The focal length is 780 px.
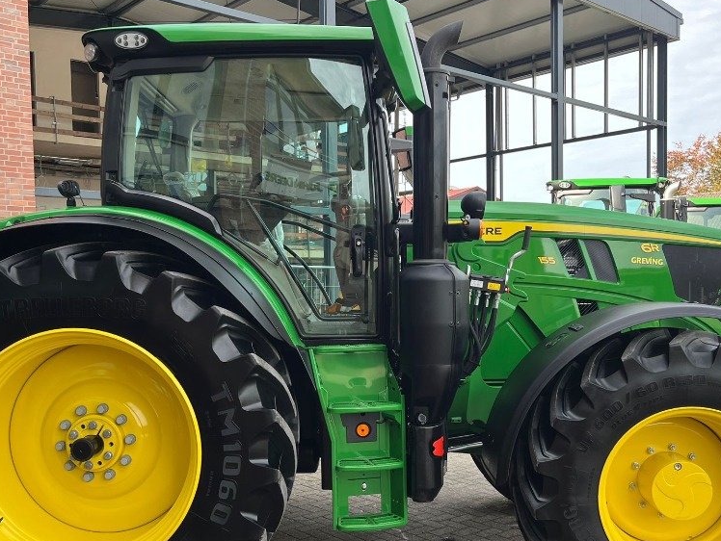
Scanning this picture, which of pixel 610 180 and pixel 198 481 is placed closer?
pixel 198 481

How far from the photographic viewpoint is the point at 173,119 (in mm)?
3362

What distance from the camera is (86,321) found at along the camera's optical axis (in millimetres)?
2952

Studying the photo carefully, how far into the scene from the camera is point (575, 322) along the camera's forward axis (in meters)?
3.45

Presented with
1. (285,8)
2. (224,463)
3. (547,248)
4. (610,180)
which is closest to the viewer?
(224,463)

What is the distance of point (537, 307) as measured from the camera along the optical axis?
372 centimetres

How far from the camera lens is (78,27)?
55.0ft

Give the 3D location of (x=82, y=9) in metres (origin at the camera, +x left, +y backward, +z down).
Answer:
(5.77, -16.37, -5.41)

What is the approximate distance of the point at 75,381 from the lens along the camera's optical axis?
3.14m

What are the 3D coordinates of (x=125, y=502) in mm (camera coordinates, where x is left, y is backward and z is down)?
(944, -3079, 936)

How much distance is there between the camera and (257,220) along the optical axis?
332 centimetres

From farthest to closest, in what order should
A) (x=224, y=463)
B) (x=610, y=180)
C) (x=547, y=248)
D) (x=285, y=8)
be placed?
(x=285, y=8) > (x=610, y=180) > (x=547, y=248) > (x=224, y=463)

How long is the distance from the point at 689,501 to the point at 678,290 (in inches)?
49.4

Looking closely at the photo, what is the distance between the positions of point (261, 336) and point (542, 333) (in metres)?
1.42

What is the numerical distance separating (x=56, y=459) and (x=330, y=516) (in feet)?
6.16

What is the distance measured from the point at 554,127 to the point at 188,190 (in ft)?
44.2

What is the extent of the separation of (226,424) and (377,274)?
0.93 m

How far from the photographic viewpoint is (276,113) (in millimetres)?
3297

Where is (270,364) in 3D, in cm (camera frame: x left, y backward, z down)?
(35, -303, 37)

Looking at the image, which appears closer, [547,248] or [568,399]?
[568,399]

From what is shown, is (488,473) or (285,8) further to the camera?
(285,8)

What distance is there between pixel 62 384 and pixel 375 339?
1.31 m

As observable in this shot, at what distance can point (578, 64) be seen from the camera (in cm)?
1985
